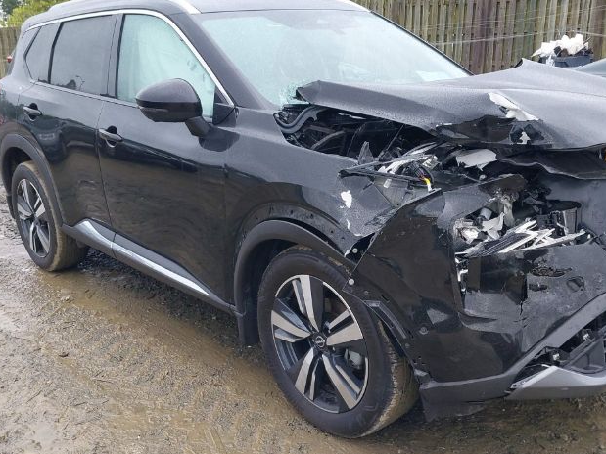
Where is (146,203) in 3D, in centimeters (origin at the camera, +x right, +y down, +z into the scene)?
(-86, -13, 360)

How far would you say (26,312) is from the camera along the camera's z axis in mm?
4476

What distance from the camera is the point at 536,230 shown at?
2267mm

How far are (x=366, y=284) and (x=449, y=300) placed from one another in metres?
0.34

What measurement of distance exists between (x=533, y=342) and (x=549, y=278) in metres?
0.23

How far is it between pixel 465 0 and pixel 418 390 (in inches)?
409

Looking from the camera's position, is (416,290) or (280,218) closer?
(416,290)

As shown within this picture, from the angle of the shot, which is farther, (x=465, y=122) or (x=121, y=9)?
(x=121, y=9)

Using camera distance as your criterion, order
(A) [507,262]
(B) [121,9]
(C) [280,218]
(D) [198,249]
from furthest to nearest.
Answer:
(B) [121,9] > (D) [198,249] > (C) [280,218] > (A) [507,262]

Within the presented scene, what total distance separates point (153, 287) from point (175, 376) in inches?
53.1

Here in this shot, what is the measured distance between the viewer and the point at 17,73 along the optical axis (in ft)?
16.7

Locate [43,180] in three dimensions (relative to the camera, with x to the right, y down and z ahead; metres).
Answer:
(-1.84, -0.33, 4.66)

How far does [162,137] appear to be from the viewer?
3.41 metres

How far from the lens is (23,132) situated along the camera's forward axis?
475 cm

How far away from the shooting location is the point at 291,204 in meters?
2.70

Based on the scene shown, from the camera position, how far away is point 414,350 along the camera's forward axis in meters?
2.33

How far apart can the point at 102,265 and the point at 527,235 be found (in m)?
3.94

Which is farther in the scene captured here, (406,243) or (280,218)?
(280,218)

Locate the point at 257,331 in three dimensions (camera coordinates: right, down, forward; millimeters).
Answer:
(-220, 513, 3161)

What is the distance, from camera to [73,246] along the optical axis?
492 centimetres

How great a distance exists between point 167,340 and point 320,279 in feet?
5.32

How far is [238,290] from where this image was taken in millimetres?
3101

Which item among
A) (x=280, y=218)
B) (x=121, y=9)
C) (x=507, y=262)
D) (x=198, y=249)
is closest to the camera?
(x=507, y=262)
